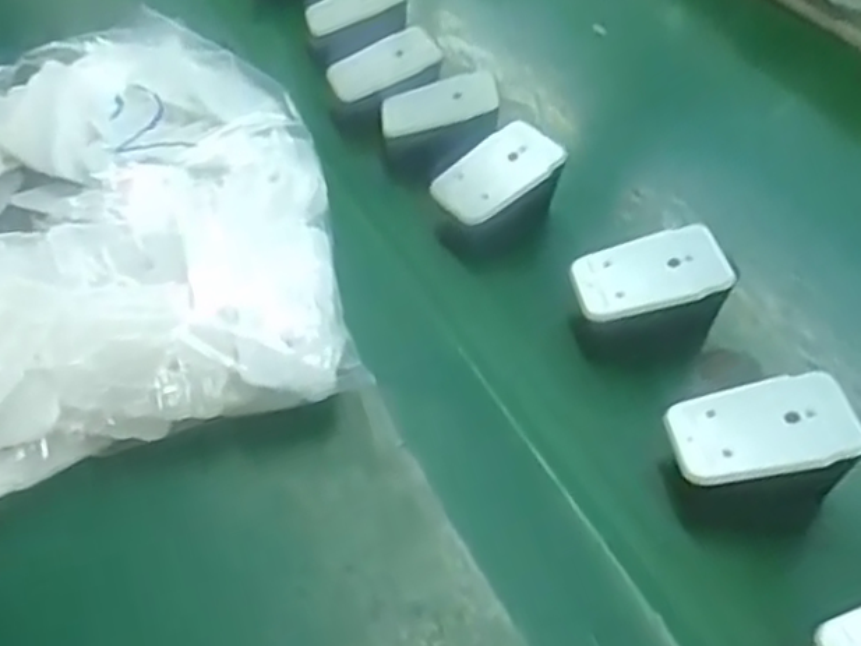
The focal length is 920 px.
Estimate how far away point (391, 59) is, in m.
0.580
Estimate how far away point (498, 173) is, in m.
0.481
